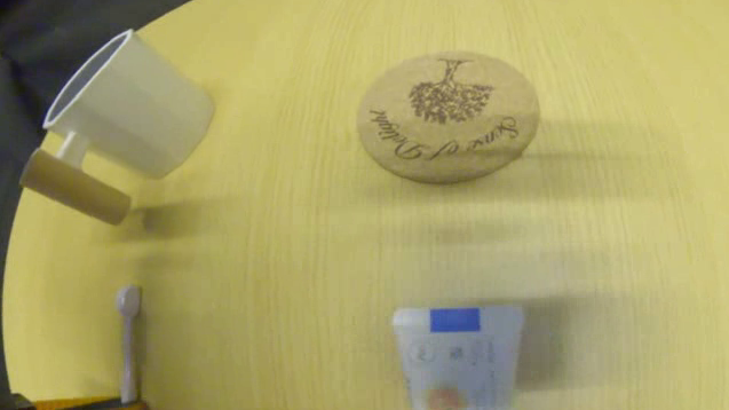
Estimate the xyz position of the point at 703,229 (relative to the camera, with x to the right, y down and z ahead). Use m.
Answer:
(0.155, 0.003, 0.117)

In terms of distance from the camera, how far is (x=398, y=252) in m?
0.160

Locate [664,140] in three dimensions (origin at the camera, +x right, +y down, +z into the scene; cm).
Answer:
(14.7, -4.9, 14.1)

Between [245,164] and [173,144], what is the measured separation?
6.0 cm

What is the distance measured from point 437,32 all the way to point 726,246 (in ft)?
0.717

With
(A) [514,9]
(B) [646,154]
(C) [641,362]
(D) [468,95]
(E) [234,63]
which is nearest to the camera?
(C) [641,362]

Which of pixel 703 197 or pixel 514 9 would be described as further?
pixel 514 9

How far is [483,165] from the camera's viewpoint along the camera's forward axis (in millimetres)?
164

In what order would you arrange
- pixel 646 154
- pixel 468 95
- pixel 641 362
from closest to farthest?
pixel 641 362 < pixel 646 154 < pixel 468 95

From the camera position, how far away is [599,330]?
0.119m

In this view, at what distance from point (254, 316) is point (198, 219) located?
8.0 centimetres

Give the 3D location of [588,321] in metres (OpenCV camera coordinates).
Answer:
(0.091, 0.052, 0.122)

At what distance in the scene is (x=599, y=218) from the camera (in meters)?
0.138

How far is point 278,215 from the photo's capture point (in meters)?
0.188

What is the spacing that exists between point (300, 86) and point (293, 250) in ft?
0.399

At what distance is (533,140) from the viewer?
163mm

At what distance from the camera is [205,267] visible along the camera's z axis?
0.633 ft

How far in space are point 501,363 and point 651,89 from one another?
0.622 feet

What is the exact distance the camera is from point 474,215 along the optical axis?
0.156 metres

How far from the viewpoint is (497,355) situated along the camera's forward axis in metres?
0.101

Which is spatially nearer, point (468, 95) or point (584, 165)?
point (584, 165)

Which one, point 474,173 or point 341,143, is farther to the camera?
point 341,143

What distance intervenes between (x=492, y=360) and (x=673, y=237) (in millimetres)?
109
